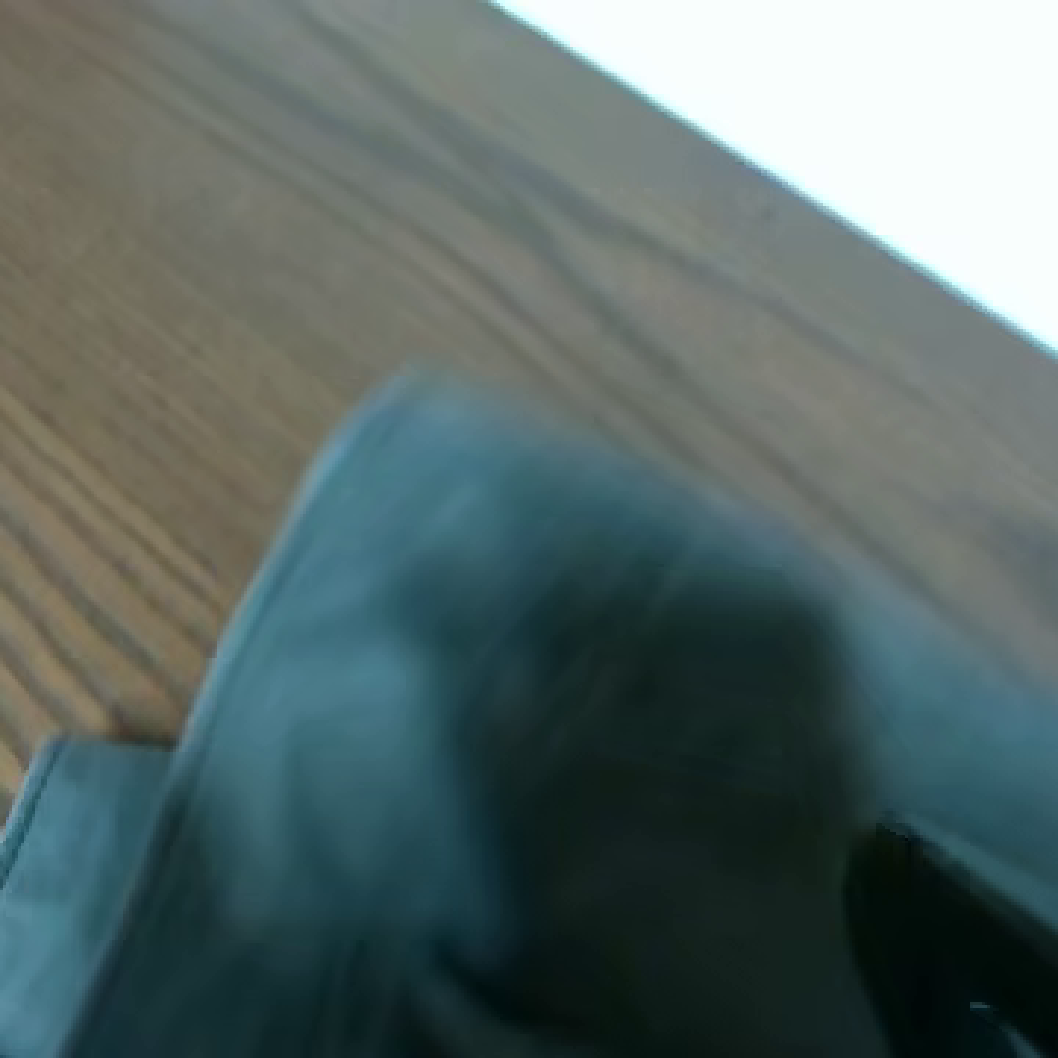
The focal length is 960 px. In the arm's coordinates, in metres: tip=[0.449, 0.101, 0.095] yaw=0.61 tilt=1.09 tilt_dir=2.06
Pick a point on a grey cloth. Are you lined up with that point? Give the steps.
Grey cloth: pixel (565, 724)
Going straight down, the gripper lands at: (285, 1022)
Gap right in the picture ~ 0.060 m
Gap up in the picture ~ 0.065 m
Picture right, in the arm's axes = (cos(yaw), sin(yaw)) = (cos(0.61), sin(0.61)) = (0.820, 0.573)
Picture up, in the arm's axes = (-sin(yaw), cos(yaw)) = (-0.573, 0.820)
Move = gap right * picture right + gap up * picture up = 0.060 * (0.820, 0.573) + 0.065 * (-0.573, 0.820) = (0.012, 0.088) m
New position = tip + move = (0.449, 0.101) + (0.012, 0.088) = (0.461, 0.189) m
Distance to move = sqrt(0.012**2 + 0.088**2) = 0.089 m
Lined up (within 0.02 m)? 0.089 >= 0.02, so no
